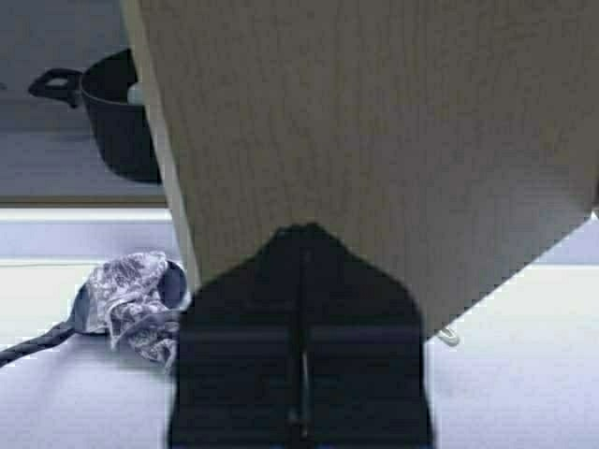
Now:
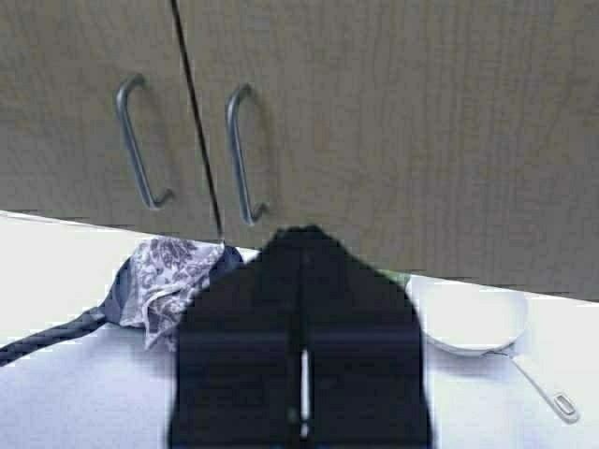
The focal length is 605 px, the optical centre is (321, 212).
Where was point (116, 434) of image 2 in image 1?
[95, 417]
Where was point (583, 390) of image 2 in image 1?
[468, 328]
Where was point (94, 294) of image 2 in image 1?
[56, 317]
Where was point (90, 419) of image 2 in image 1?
[70, 410]
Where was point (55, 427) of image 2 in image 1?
[40, 420]
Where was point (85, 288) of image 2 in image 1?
[47, 313]
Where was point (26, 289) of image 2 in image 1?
out of view
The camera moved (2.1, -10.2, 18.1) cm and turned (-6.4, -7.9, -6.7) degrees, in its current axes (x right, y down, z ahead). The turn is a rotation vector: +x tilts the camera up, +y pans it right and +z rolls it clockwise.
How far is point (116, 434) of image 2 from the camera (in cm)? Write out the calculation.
In image 1: (95, 417)
Lens distortion: small
Without the rotation = (95, 417) rotated by (6.4, 7.9, 6.7) degrees = (174, 316)
Parallax in y = 316 − 434 = -118 px
Pixels from centre = 316 − 212 = 104 px
Depth = (focal length × move down − pixels from centre × move ahead) ÷ parallax = (605 × (-10.2) − 104 × 18.1) ÷ (-118) = (-6171 − 1882.4) ÷ (-118) = -8053.4 ÷ (-118) = 68.2 cm
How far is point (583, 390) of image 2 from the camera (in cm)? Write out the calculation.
In image 1: (468, 328)
Lens distortion: small
Without the rotation = (468, 328) rotated by (6.4, 7.9, 6.7) degrees = (545, 284)
Parallax in y = 284 − 390 = -106 px
Pixels from centre = 284 − 212 = 72 px
Depth = (focal length × move down − pixels from centre × move ahead) ÷ parallax = (605 × (-10.2) − 72 × 18.1) ÷ (-106) = (-6171 − 1303.2) ÷ (-106) = -7474.2 ÷ (-106) = 70.5 cm
